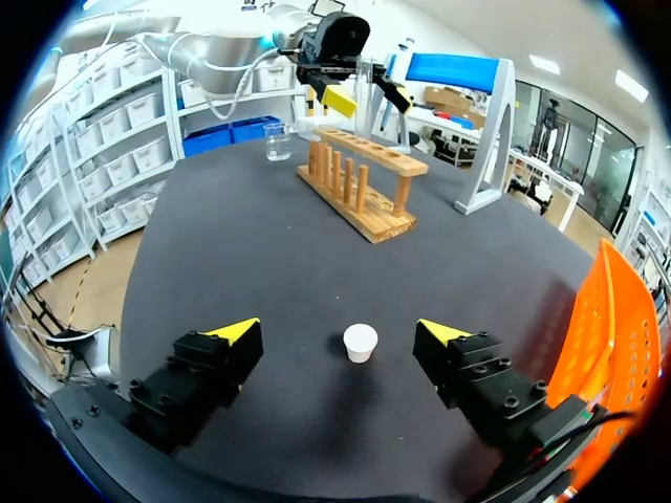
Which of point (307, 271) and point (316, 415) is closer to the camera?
point (316, 415)

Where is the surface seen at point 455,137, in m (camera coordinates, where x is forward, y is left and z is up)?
(2.801, -1.786, 1.652)

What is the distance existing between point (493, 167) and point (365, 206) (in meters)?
1.805

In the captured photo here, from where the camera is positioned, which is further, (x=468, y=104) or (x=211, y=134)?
(x=468, y=104)

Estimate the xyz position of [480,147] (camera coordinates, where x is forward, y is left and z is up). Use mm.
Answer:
(259, -210, 146)

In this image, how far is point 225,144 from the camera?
1.474 m

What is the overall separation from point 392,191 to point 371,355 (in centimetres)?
27.7

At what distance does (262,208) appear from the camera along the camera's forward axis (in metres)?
0.306

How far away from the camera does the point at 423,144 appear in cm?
265.3

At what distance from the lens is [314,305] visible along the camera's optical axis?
0.181m

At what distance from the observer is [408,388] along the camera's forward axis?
0.407 ft

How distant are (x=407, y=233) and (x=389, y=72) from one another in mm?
355

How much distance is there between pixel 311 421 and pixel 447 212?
0.316 metres

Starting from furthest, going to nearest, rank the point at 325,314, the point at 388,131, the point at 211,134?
1. the point at 388,131
2. the point at 211,134
3. the point at 325,314

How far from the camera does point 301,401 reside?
117mm

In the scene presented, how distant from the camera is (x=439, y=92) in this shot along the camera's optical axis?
2429 millimetres

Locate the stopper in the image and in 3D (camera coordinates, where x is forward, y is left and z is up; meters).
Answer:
[359,342], at (0.129, -0.012, -0.061)

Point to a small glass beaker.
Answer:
(278, 141)

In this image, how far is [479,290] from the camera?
0.621 feet
